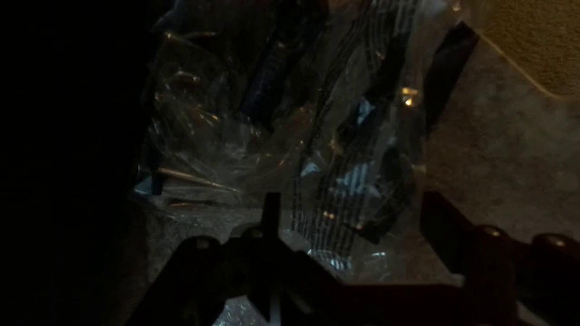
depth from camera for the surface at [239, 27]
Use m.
About 0.157 m from the camera.
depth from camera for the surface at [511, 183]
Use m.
About 0.168 m from the camera.
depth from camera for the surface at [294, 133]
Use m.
About 0.169 m from the camera.
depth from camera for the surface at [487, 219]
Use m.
About 0.173 m from the camera.
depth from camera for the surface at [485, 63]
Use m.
About 0.166 m from the camera.
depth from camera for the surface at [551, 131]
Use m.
About 0.161 m from the camera.
